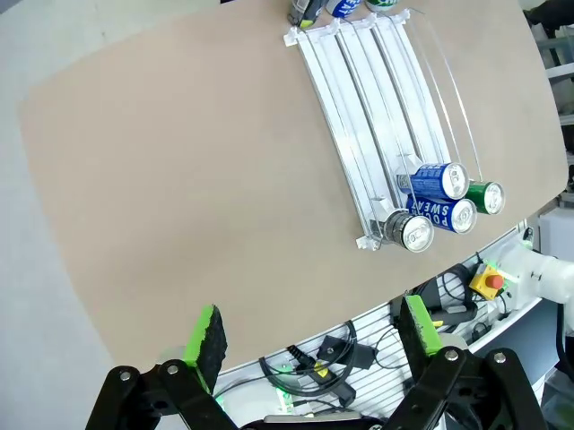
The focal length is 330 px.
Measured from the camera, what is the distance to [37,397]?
1003 mm

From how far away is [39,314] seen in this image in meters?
0.966

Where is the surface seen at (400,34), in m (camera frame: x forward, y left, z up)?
(0.509, -0.211, 0.342)

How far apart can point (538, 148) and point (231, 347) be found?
833 mm

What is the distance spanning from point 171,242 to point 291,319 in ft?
0.791

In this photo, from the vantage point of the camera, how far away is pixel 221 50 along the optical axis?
463 millimetres

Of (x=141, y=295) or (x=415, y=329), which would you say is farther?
(x=141, y=295)

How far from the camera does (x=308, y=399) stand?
0.709 metres

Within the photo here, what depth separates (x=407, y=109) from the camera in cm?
53.0

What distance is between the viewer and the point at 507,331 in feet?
2.542

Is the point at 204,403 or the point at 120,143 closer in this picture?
the point at 204,403

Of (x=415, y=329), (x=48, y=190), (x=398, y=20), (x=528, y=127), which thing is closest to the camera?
(x=415, y=329)

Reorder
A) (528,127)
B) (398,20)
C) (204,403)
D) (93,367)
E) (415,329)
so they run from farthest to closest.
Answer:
1. (93,367)
2. (528,127)
3. (398,20)
4. (415,329)
5. (204,403)

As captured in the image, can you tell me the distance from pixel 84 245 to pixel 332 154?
43.8 centimetres

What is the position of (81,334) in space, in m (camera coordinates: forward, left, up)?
(1.003, 0.779, -0.438)

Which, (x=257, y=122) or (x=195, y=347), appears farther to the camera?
(x=257, y=122)

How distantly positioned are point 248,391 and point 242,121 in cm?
57.6

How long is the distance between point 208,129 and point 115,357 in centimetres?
43.5

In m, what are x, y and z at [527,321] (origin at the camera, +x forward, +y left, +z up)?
(0.790, -0.763, -0.324)

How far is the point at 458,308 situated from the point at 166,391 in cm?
84.5

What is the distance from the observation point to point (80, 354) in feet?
3.362

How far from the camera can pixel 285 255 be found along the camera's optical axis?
0.531 meters

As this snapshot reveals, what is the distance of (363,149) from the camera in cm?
52.3
